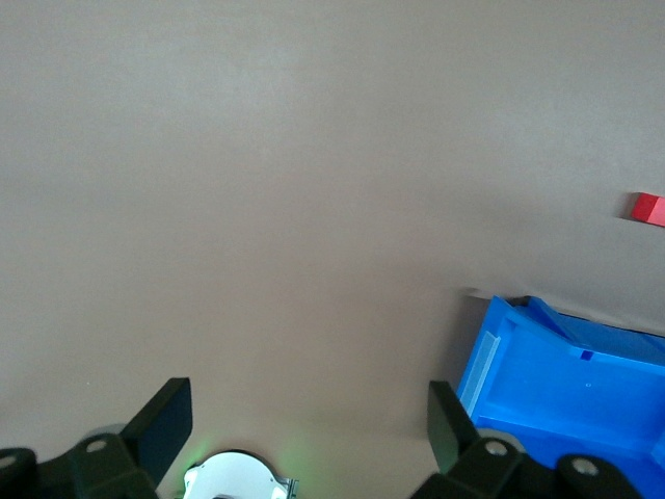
How far is it from the red cube at (648, 209) over to the spot at (101, 290)? Report lengths in centimeters. Round it. -> 78 centimetres
Could you check which is nearer to the camera, the red cube at (648, 209) or the spot at (44, 420)? -> the red cube at (648, 209)
How far is the spot at (649, 429) from me, looking through this camera? Report lengths in centimeters. Round it. -> 61 centimetres
